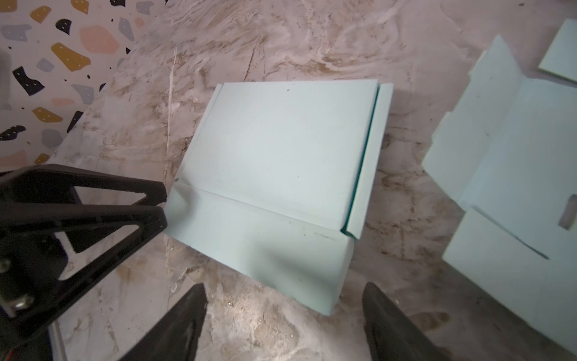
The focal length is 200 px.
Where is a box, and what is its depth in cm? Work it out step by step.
Location: (281, 162)
Endpoints: (244, 274), (311, 81)
Size in the image = sqrt((311 - 244)^2 + (274 - 81)^2) = 204 px
True size: about 13.6 cm
Distance = focal length * true size / size in the image = 200 * 13.6 / 204 = 13.3 cm
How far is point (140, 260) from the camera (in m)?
0.222
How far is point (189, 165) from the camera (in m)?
0.174
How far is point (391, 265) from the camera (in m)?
0.137
